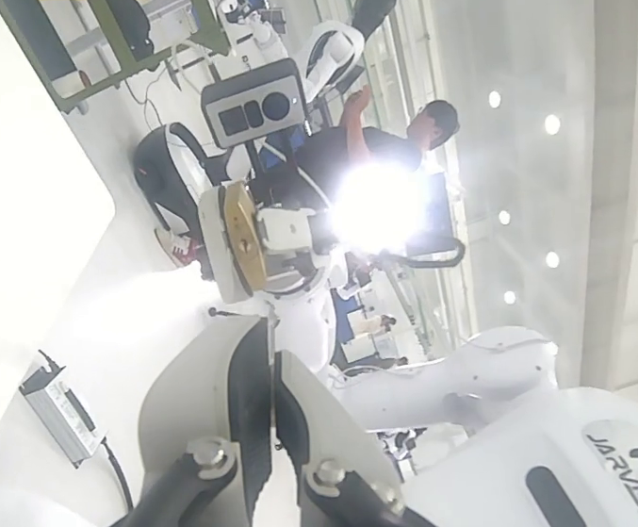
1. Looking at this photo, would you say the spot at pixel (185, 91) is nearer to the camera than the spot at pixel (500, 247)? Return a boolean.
true
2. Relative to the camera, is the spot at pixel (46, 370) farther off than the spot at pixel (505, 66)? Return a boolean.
false
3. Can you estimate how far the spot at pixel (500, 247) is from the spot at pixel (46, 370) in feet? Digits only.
19.9
